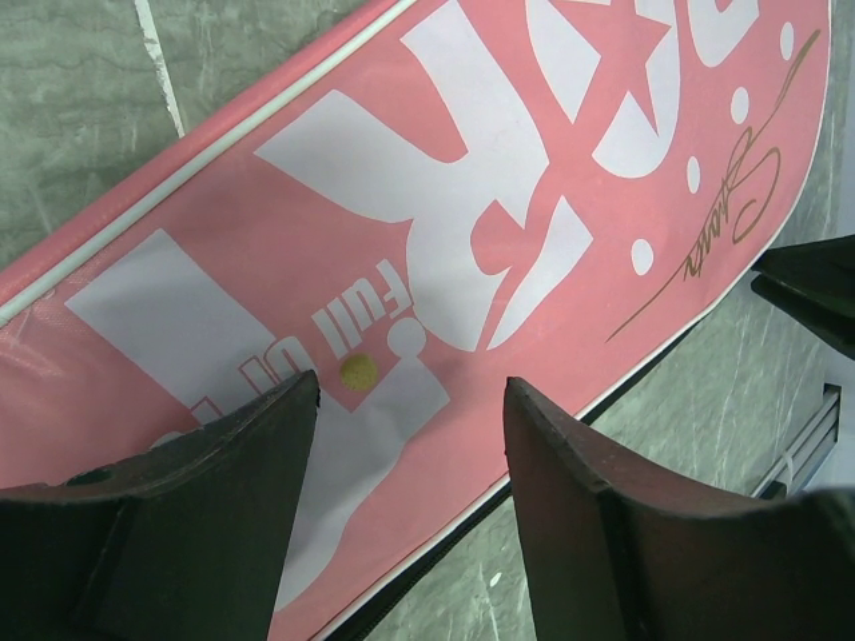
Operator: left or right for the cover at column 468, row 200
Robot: right
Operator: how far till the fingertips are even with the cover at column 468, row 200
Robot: 63 millimeters
